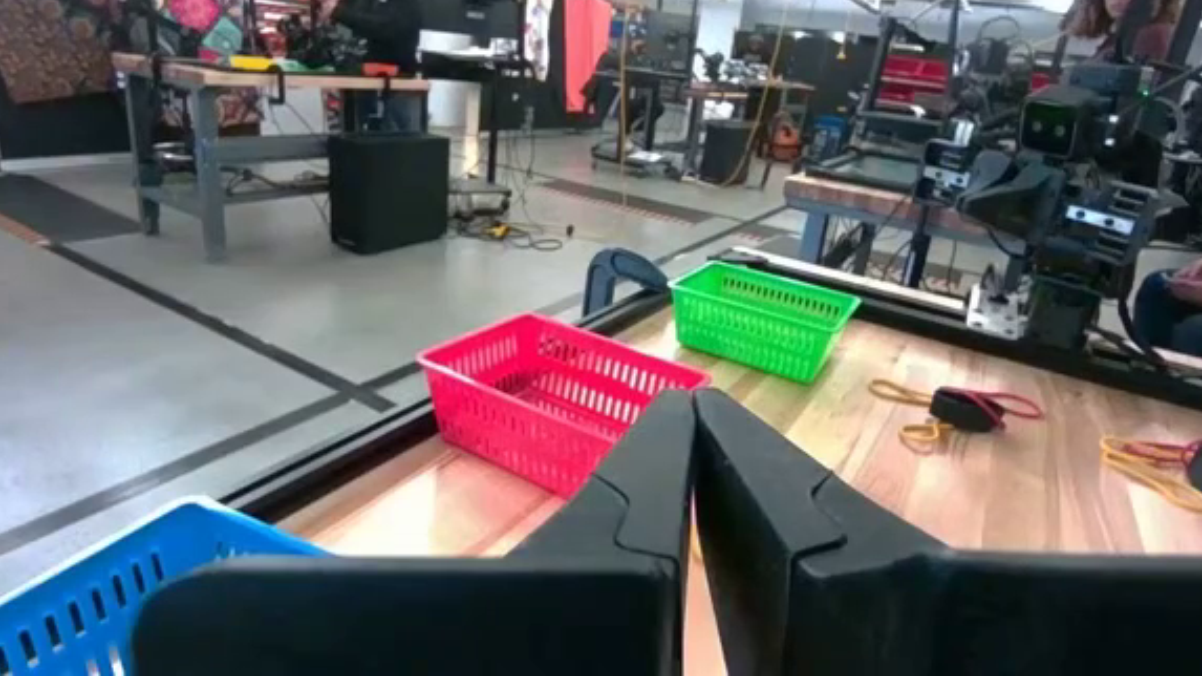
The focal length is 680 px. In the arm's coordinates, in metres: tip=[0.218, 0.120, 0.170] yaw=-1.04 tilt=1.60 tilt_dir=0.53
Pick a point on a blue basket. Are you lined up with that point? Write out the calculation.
Blue basket: pixel (53, 630)
Where the gripper would land if it went straight down: below the image
Gap right in the image ~ -0.192 m
Gap up in the image ~ 0.080 m
Image right, in the arm's axes = (cos(yaw), sin(yaw)) = (cos(-1.04), sin(-1.04)) = (0.506, -0.862)
Image up, in the arm's axes = (-sin(yaw), cos(yaw)) = (0.862, 0.506)
Move = gap right * image right + gap up * image up = -0.192 * (0.506, -0.862) + 0.080 * (0.862, 0.506) = (-0.028, 0.206) m
Target = tip + move = (0.218, 0.120) + (-0.028, 0.206) = (0.190, 0.326) m
Distance to move = sqrt((-0.028)**2 + 0.206**2) = 0.208 m
Lined up (within 0.02 m)? 0.208 >= 0.02, so no
